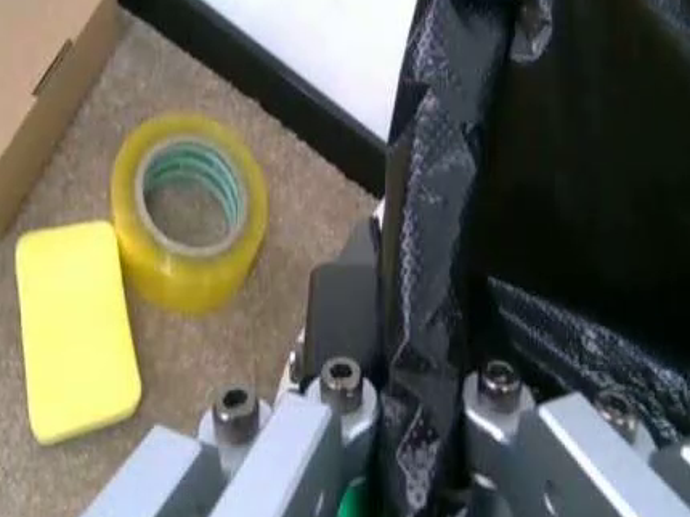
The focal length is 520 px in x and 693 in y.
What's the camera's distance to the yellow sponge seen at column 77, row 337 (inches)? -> 13.9 inches
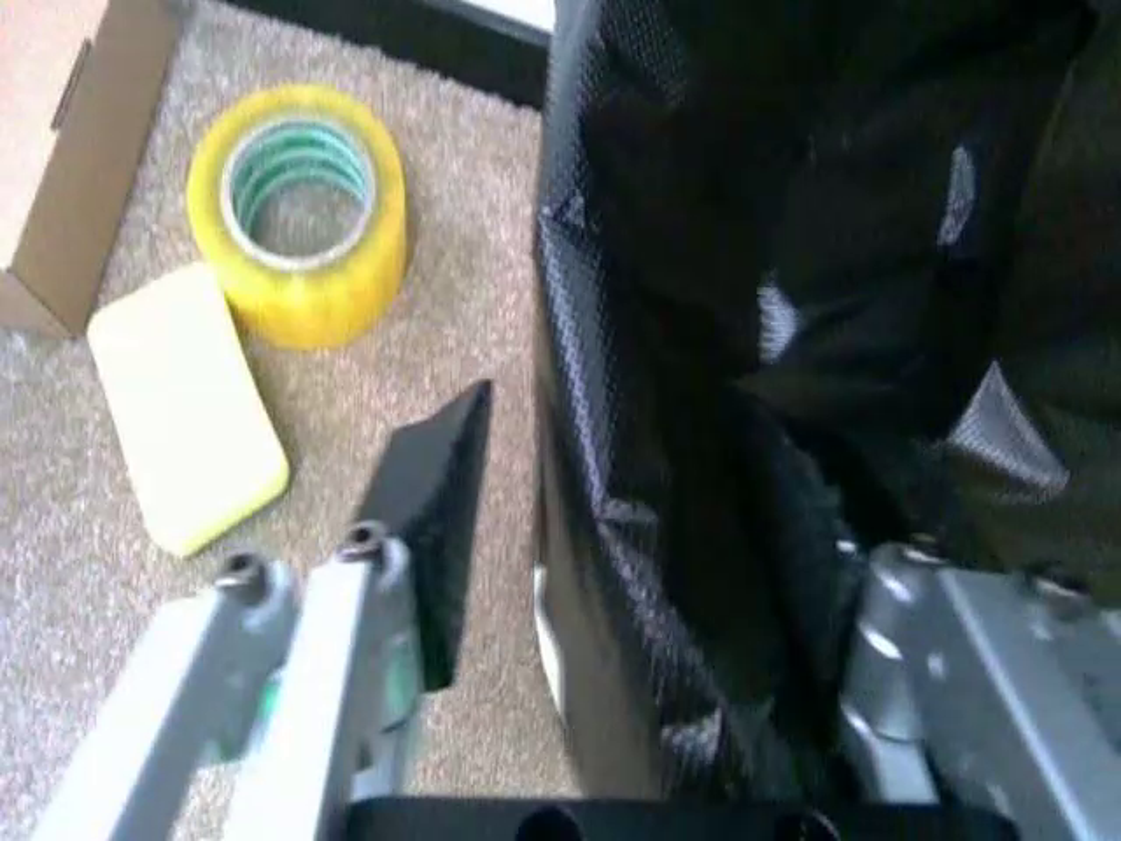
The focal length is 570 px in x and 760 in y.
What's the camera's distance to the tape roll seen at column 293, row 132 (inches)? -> 13.9 inches
